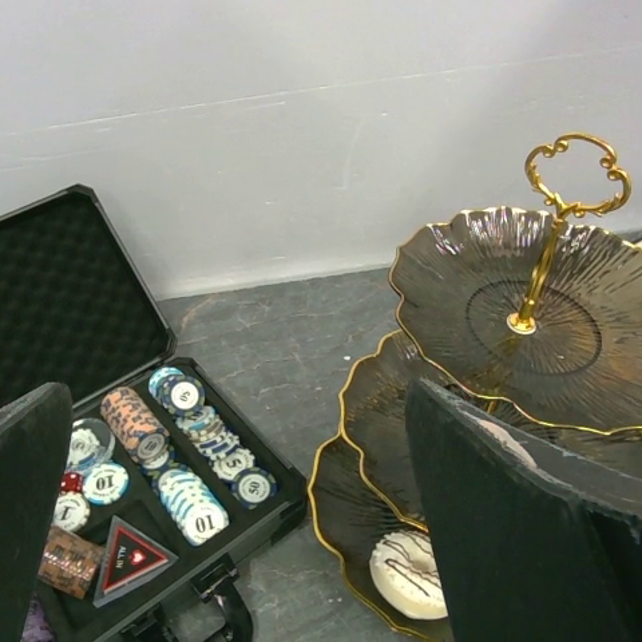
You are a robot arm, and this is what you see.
Suppose the white chip @ x=106, y=482 is to be moved into the donut @ x=401, y=562's column of the photo. Is the needed shift toward the right?
Answer:
yes
From the camera's view, which side of the white chip @ x=106, y=482 should you push, left or right, to slide it away from the donut @ x=401, y=562?
Answer:
right
